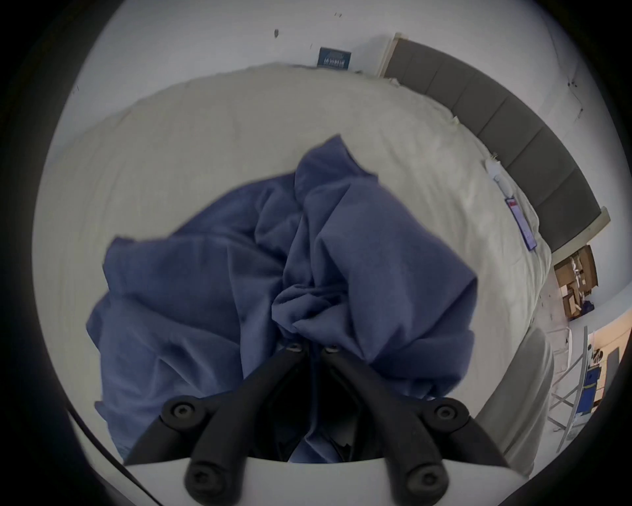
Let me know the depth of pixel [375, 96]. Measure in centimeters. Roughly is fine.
About 40 centimeters.
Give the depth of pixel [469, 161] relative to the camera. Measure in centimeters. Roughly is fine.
About 34 centimeters.
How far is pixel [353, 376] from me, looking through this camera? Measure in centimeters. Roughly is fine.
About 7 centimeters.
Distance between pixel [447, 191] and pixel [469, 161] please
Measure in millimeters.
About 242 millimeters.
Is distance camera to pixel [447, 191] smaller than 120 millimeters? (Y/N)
N.
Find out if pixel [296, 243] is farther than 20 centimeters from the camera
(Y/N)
N.
